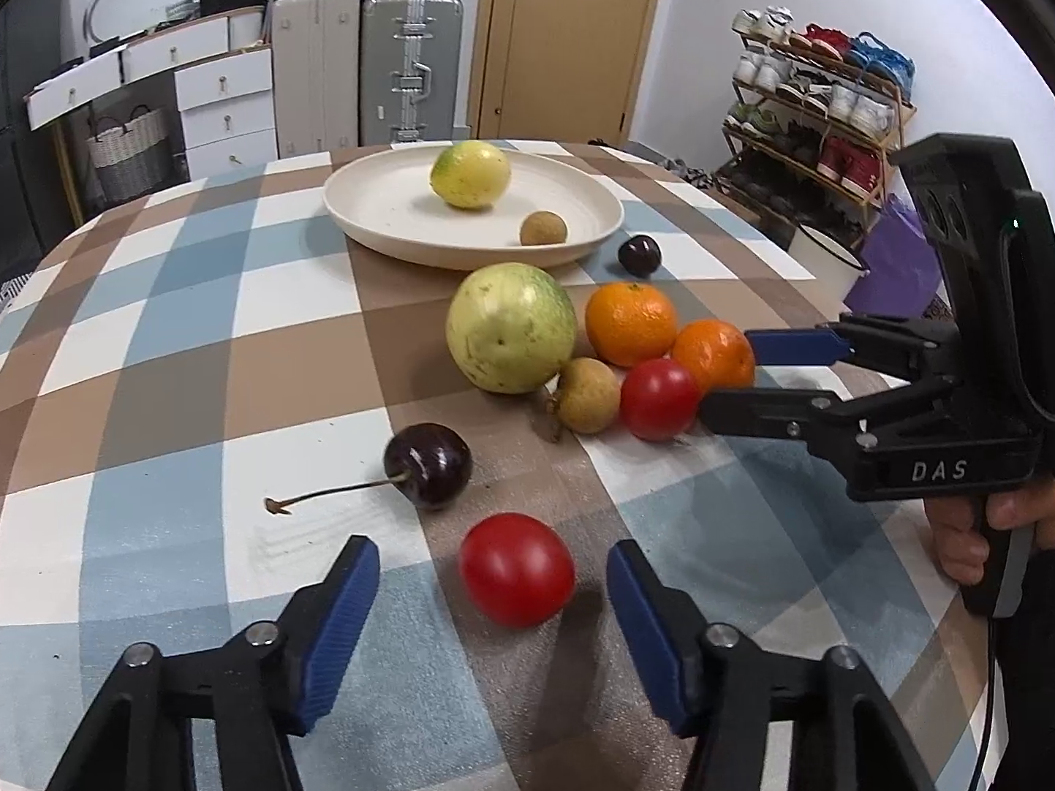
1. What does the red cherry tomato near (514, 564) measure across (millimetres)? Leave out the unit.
28
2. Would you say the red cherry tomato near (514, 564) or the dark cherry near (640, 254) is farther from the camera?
dark cherry
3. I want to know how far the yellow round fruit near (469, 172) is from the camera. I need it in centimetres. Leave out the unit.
25.6
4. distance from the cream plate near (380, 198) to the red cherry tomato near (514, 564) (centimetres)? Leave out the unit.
28.1
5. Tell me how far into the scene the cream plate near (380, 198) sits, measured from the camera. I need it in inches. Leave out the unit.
11.3
